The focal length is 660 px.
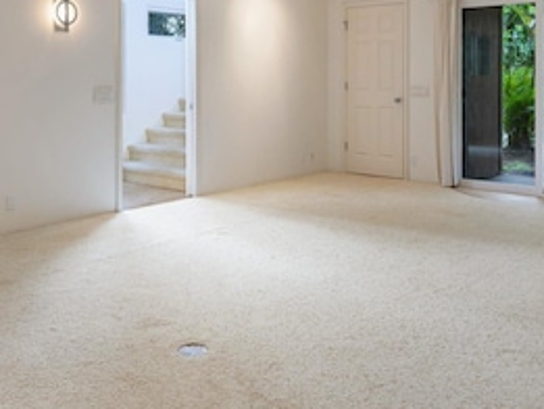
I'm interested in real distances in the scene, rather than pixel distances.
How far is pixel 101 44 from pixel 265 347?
12.1 feet

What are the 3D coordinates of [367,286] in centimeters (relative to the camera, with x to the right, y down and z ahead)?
(56, 48, 406)

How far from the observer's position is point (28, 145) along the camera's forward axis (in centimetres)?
535

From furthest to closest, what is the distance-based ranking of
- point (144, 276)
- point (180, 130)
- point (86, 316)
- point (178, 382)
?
1. point (180, 130)
2. point (144, 276)
3. point (86, 316)
4. point (178, 382)

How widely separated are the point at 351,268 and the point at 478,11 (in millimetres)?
4446

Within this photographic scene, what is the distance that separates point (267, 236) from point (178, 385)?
101 inches

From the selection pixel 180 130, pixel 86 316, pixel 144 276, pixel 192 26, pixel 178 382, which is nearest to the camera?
pixel 178 382

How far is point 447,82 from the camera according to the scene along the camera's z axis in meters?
7.54

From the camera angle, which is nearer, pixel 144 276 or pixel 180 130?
pixel 144 276

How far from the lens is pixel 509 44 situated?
735 cm

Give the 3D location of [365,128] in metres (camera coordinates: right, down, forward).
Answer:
(1.19, -0.99, 8.49)

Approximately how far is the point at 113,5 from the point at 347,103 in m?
3.74

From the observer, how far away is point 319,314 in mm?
3589

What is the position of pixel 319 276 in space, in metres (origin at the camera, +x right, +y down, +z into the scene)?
(0.29, 0.44, 4.24)

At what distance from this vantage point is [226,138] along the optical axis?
7288 millimetres

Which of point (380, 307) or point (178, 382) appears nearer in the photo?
point (178, 382)

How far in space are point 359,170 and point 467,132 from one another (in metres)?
1.47

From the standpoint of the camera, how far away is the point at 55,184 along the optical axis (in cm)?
559

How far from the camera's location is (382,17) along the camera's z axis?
8.10 metres

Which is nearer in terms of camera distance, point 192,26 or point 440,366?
point 440,366

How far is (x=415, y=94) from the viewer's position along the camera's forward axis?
26.0 ft

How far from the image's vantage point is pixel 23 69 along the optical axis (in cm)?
524

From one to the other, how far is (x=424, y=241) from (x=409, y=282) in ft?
3.62
